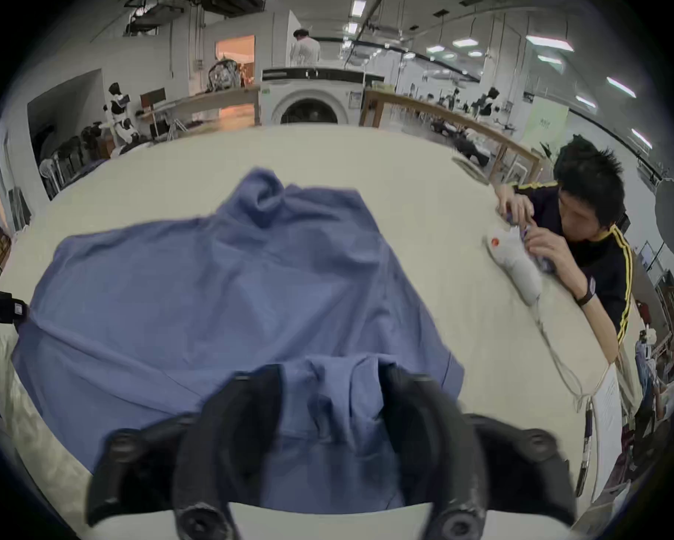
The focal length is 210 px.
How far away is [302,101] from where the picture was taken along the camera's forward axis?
0.967 metres

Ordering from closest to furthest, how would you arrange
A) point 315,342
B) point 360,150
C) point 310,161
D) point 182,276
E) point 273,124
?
1. point 315,342
2. point 182,276
3. point 310,161
4. point 360,150
5. point 273,124

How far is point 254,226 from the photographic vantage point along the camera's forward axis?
21.2 centimetres

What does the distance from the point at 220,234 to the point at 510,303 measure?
35.4 cm

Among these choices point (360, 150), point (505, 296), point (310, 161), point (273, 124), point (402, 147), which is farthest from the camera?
point (273, 124)

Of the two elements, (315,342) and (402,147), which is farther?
(402,147)

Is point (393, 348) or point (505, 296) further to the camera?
point (505, 296)

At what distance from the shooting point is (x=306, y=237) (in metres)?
0.208

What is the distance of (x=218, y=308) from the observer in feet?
0.473

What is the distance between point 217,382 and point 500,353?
0.248 meters

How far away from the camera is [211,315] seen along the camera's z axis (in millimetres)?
149

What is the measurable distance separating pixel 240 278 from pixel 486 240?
34.9 centimetres

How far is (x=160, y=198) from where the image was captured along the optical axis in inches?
11.22

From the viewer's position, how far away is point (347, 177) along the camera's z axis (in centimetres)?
35.9

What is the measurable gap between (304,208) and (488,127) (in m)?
1.620

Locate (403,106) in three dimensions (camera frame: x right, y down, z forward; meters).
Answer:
(0.407, -0.984, 0.985)

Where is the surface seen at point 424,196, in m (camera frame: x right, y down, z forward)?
(0.161, -0.133, 0.349)

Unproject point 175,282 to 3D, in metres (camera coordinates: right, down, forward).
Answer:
(-0.168, 0.012, 0.177)

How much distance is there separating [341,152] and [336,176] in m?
0.154

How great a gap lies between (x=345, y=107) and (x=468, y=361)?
132.9 cm

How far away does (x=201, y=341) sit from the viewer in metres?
0.146

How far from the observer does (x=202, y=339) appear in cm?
14.7

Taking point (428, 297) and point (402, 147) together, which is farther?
point (402, 147)
